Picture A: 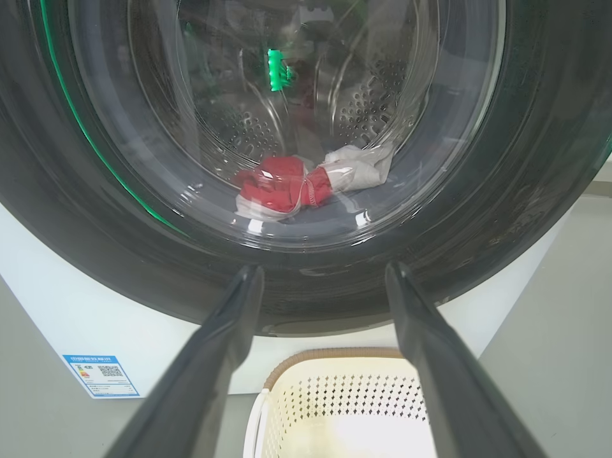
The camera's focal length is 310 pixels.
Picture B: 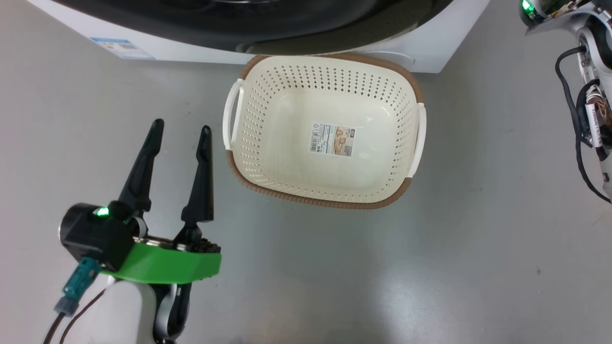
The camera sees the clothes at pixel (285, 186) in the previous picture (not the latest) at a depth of 349 mm.
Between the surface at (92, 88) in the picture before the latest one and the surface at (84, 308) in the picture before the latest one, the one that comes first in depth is the surface at (92, 88) in the picture before the latest one.
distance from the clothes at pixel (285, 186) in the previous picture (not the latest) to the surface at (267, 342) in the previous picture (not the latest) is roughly 202 mm
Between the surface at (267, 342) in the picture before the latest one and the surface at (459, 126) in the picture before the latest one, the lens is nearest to the surface at (459, 126) in the picture before the latest one.
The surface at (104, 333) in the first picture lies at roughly 377 mm from the camera.
